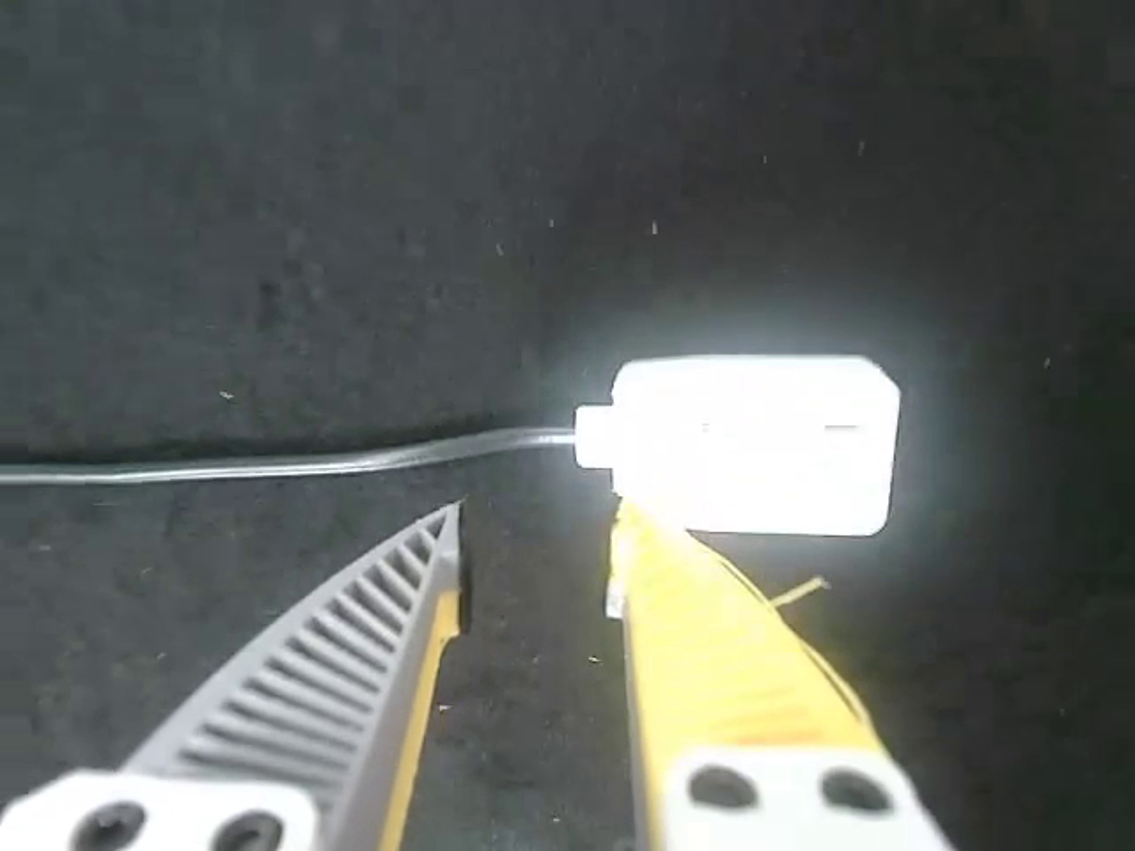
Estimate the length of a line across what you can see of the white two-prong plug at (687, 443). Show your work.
True size ≈ 5.9 cm
Endpoints: (574, 441), (894, 447)
Apparent size = √((894 - 574)² + (447 - 441)²) = 320 px
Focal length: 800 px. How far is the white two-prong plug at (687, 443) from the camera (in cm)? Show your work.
Depth = focal length × true size / apparent size = 800 × 5.9 / 320 = 14.8 cm
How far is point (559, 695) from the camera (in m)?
0.18
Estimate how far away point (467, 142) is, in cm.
15.0
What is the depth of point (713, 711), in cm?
8.6
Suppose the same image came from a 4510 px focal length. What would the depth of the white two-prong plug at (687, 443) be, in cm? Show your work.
Depth = focal length × true size / apparent size = 4510 × 5.9 / 320 = 83.2 cm
